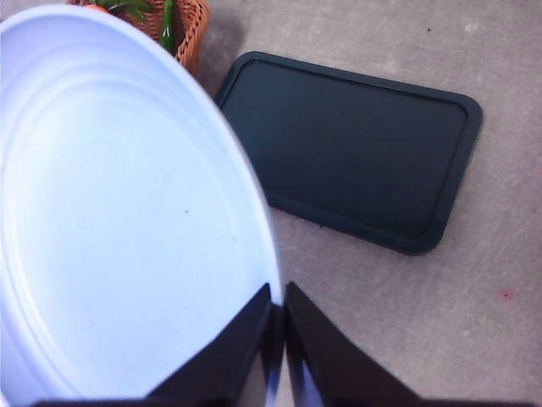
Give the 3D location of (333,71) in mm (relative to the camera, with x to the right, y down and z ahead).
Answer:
(59, -140, 410)

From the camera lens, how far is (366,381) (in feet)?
0.226

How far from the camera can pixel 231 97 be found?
0.433 m

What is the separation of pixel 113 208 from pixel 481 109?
0.335m

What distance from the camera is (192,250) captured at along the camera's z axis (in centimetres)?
14.9

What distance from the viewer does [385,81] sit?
0.393 metres

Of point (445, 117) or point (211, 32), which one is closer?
point (445, 117)

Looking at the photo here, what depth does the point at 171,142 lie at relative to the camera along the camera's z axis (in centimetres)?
14.6

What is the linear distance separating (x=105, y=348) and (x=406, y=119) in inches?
12.72

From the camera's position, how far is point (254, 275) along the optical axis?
0.137m

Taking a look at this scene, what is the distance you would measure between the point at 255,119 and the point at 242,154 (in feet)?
1.039

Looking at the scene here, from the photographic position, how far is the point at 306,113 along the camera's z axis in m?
0.403

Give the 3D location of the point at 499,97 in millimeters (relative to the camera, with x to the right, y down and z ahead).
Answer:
(210, -100, 364)

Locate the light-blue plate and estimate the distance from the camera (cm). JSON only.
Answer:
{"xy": [118, 212], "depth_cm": 16.2}

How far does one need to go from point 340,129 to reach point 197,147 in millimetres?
268

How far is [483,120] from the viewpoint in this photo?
0.360 m

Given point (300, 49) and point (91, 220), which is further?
point (300, 49)

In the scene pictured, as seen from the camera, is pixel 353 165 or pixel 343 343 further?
pixel 353 165
